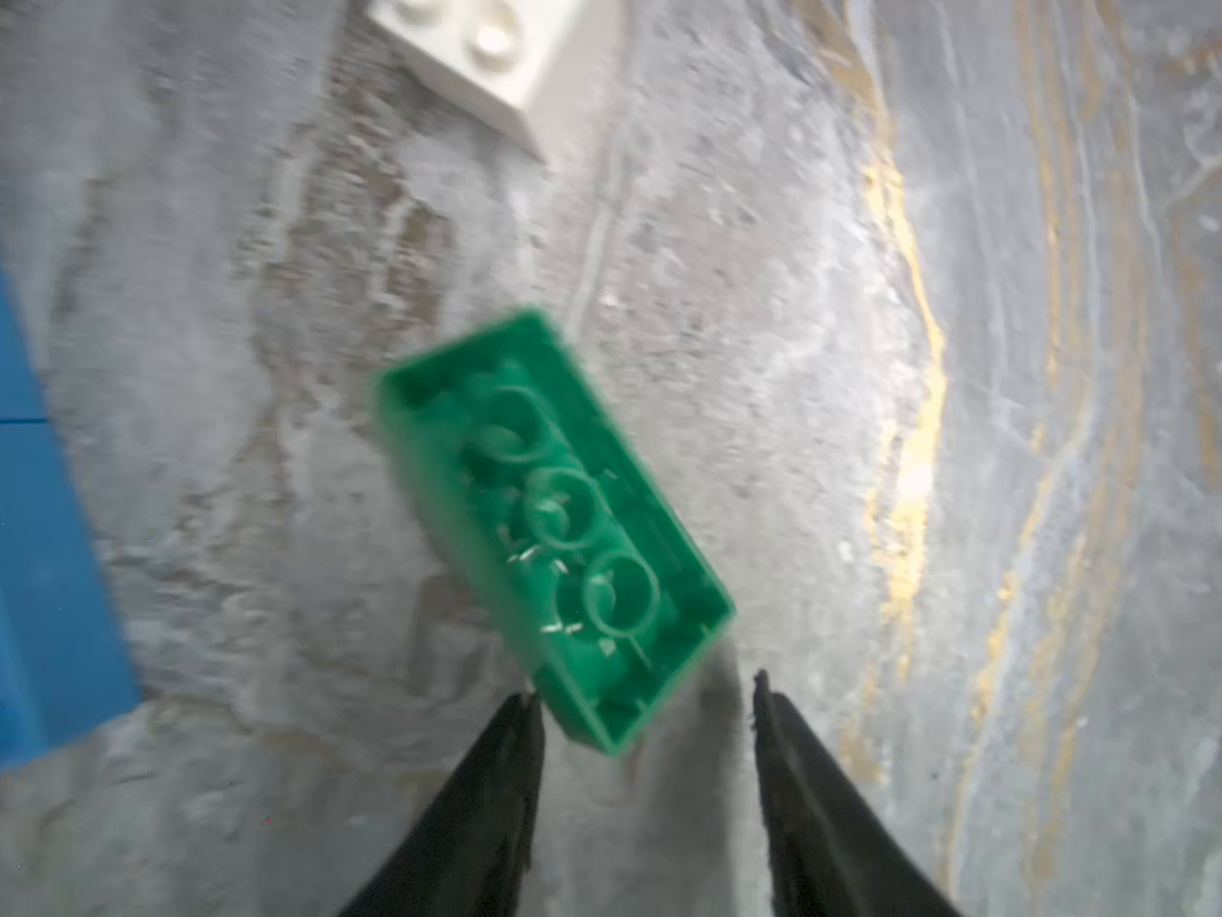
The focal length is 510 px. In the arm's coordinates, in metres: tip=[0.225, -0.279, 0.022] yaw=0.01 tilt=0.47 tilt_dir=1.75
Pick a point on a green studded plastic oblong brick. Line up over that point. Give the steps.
Green studded plastic oblong brick: pixel (623, 613)
Where the gripper would land: (656, 687)
Offset right in the picture ~ -0.004 m
Offset up in the picture ~ 0.022 m
Picture right, in the arm's axes = (cos(yaw), sin(yaw)) = (cos(0.01), sin(0.01)) = (1.000, 0.010)
Picture up, in the arm's axes = (-sin(yaw), cos(yaw)) = (-0.010, 1.000)
Move = offset right * picture right + offset up * picture up = -0.004 * (1.000, 0.010) + 0.022 * (-0.010, 1.000) = (-0.004, 0.022) m
Goal = tip + move = (0.225, -0.279) + (-0.004, 0.022) = (0.221, -0.257) m
Distance to move = sqrt((-0.004)**2 + 0.022**2) = 0.022 m
Lined up to begin with (within 0.02 m)? 0.022 >= 0.02, so no
